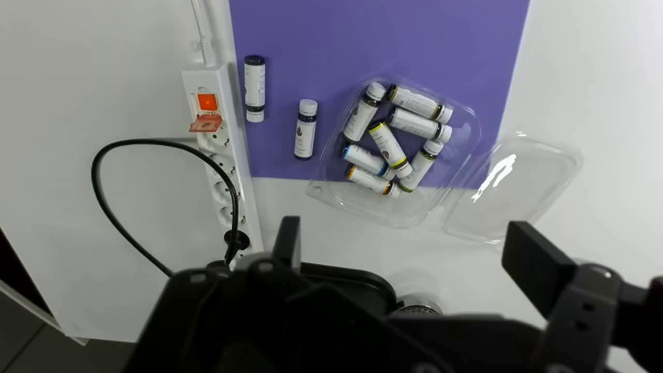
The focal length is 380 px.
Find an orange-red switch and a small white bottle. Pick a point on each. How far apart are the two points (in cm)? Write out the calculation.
Orange-red switch: at (208, 104), depth ≈ 46.2 cm
Small white bottle: at (304, 133), depth ≈ 48.2 cm
Difference across the image ≈ 12.0 cm
Depth difference = 48.2 - 46.2 = 2.0 cm
Distance = √(difference across the image² + depth difference²) = √(12.0² + 2.0²) = 12.2 cm
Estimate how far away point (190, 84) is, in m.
0.45
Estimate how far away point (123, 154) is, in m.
0.56
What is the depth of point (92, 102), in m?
0.52
